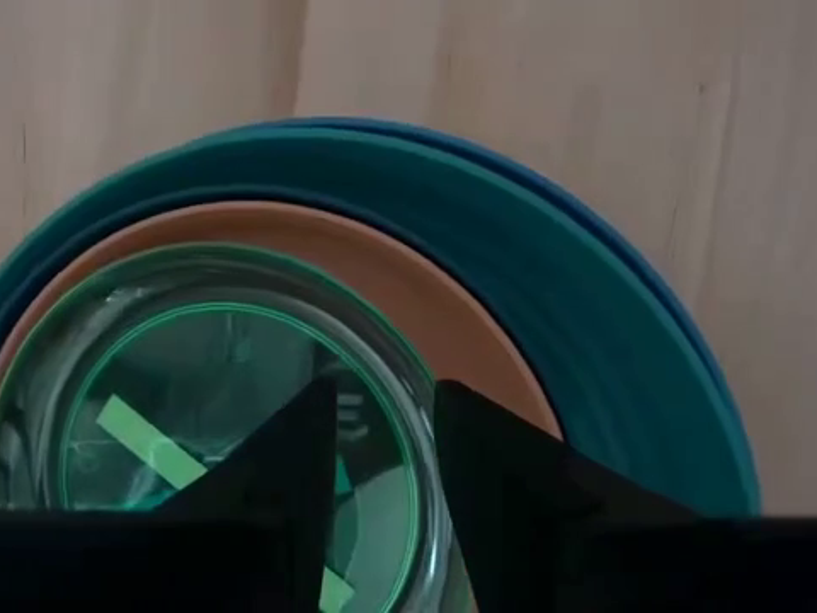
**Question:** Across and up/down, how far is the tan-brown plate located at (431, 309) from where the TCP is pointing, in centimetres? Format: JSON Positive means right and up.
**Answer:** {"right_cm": 1.3, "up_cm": 0.6}

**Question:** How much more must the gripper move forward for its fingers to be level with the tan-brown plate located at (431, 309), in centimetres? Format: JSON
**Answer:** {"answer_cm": 4.3}

